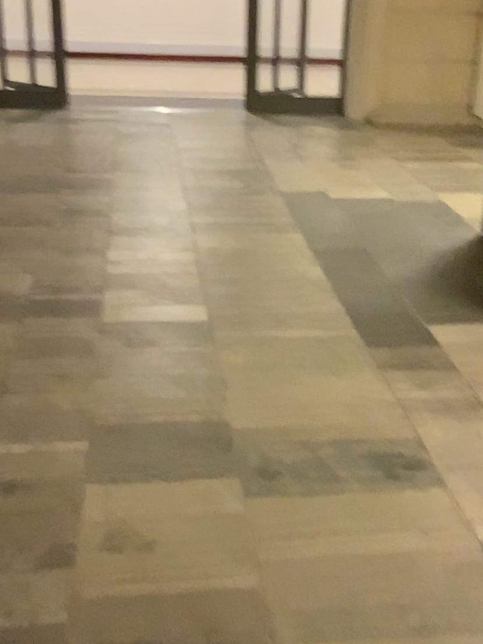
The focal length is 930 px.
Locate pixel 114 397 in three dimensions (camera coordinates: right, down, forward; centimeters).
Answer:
(-43, 26, 322)

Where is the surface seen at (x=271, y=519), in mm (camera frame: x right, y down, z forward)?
(83, 544, 2545)

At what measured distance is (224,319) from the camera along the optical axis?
12.9 feet

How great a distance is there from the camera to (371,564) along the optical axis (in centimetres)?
238

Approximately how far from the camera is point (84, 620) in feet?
7.01

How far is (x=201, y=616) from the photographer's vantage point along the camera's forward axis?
2162 mm

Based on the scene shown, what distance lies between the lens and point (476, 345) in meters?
3.77

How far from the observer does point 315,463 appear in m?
2.84

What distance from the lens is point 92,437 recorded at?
296 centimetres

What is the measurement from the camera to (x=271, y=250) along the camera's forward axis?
4831 millimetres

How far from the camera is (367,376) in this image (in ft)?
11.3

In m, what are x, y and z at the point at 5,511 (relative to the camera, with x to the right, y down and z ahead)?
(-0.64, 0.52, 2.55)
